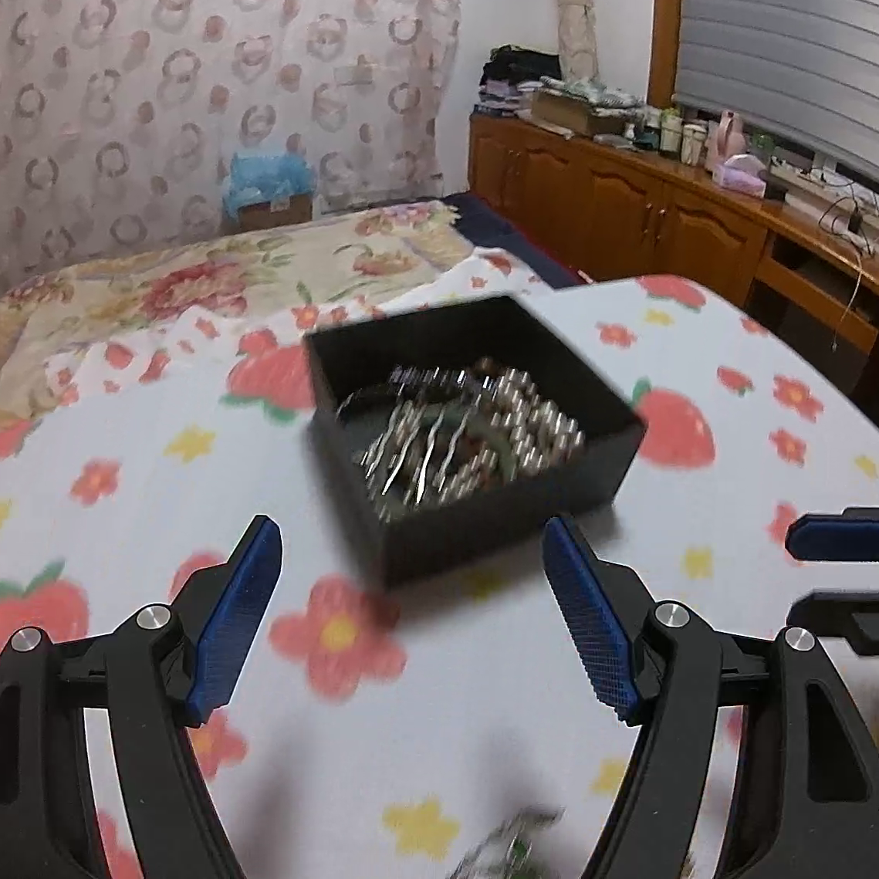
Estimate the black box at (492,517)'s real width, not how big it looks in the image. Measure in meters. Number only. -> 0.152
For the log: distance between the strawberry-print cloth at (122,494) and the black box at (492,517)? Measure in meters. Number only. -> 0.201
